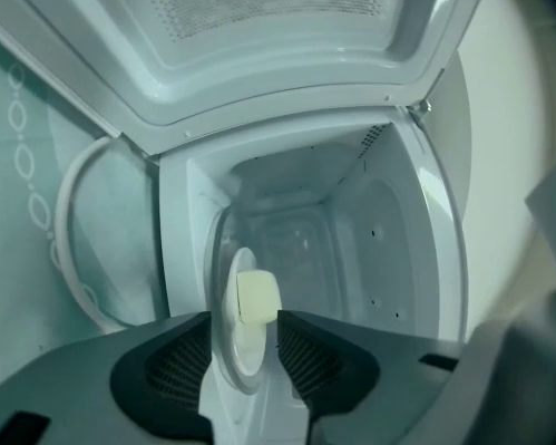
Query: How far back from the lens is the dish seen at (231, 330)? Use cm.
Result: That's 11.5 centimeters.
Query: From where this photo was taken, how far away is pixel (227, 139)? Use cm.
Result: It's about 12.3 centimeters away.
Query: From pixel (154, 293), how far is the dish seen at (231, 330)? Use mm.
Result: I get 69 millimeters.
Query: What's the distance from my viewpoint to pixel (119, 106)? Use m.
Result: Approximately 0.064 meters.
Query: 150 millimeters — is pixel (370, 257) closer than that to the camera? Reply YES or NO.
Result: NO.
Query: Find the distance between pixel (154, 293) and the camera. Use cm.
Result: Maybe 10.4 centimeters.
